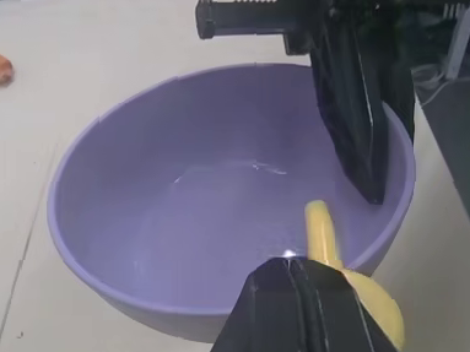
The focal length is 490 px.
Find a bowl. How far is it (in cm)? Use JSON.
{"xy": [220, 173], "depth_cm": 24.0}
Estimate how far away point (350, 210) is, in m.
0.203
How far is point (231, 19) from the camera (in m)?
0.222
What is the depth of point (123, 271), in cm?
20.4
